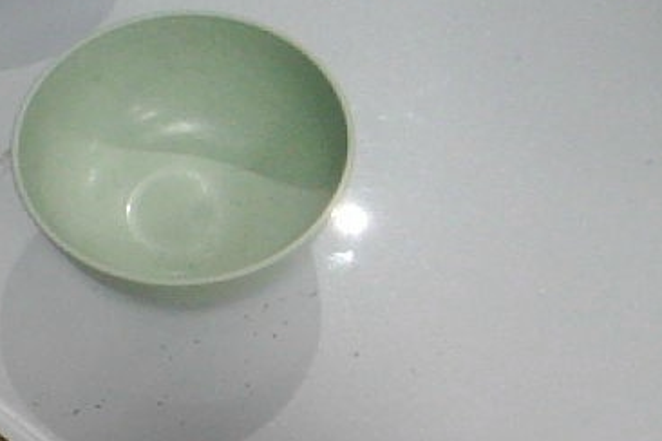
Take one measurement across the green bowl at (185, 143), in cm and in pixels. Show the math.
True size: about 12.8 cm
Opposite edges: (13, 150), (349, 150)
Apparent size = 349 - 13 = 336 px
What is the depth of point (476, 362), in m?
0.364
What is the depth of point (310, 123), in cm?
37.0
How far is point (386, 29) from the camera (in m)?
0.454
